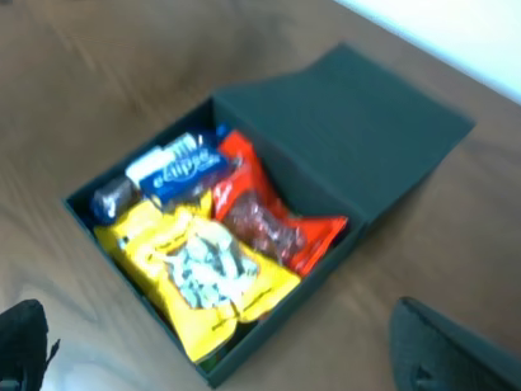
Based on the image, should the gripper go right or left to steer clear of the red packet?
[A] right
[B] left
[B] left

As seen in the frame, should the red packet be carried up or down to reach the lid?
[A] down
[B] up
[B] up

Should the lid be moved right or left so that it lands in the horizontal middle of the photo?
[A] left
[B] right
[A] left

